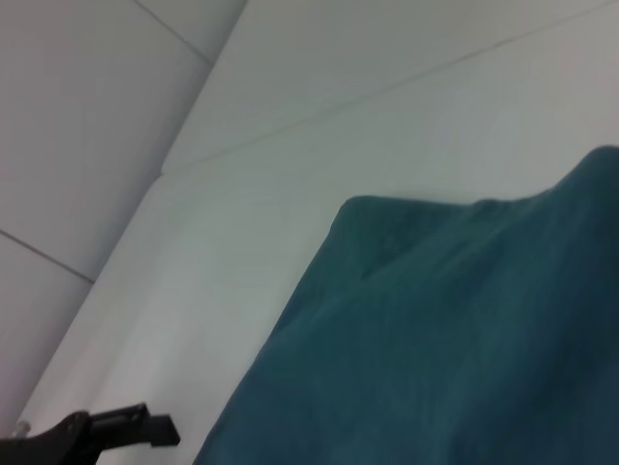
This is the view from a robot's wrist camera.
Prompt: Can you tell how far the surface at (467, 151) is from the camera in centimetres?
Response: 43.3 cm

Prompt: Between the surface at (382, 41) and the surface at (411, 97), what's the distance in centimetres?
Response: 12.1 cm

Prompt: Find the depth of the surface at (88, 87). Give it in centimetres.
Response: 96.0 cm

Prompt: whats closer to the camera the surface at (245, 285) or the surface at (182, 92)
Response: The surface at (245, 285)

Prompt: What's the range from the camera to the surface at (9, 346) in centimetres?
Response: 89.1 cm

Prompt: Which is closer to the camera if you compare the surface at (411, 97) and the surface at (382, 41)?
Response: The surface at (411, 97)

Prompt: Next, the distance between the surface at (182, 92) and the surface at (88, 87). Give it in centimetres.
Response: 14.4 cm

